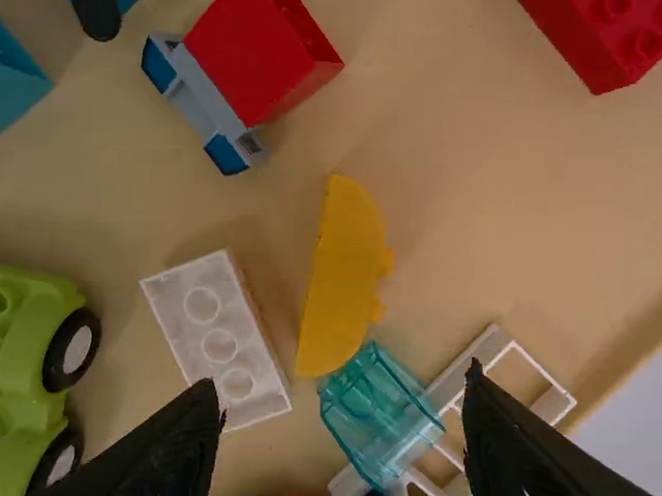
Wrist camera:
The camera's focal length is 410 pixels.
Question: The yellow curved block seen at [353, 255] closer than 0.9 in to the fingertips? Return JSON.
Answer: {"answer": false}

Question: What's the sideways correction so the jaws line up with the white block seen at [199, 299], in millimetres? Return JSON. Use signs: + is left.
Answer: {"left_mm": 50}

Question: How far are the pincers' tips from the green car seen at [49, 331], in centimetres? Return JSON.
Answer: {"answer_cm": 9.8}

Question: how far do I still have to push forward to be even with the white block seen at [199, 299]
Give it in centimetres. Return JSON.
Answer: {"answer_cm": 4.9}

